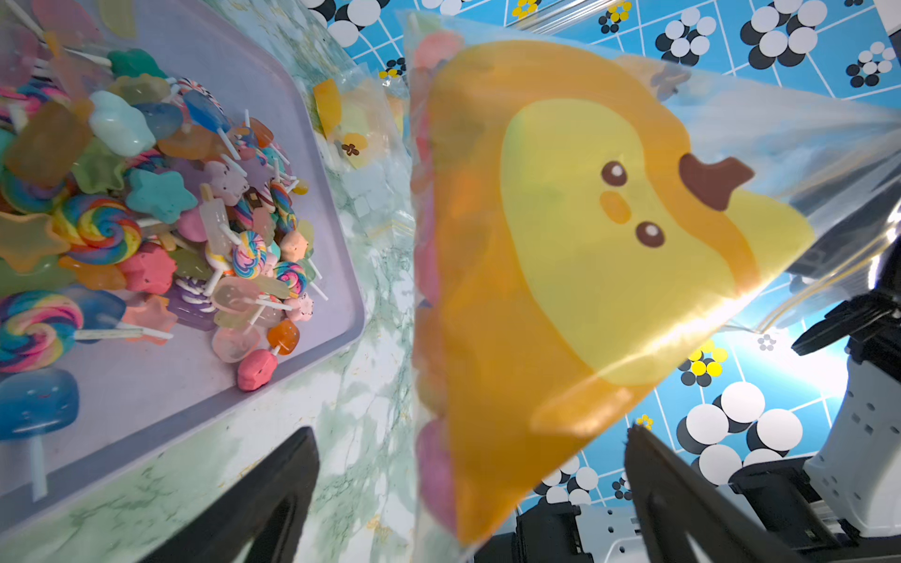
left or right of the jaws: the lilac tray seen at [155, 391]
left
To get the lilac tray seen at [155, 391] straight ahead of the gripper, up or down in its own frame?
down
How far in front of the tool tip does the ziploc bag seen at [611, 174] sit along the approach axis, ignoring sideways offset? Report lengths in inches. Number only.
1.5
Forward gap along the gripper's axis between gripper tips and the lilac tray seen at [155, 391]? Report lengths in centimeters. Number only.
4.8
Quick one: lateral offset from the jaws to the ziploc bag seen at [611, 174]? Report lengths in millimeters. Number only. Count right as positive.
46
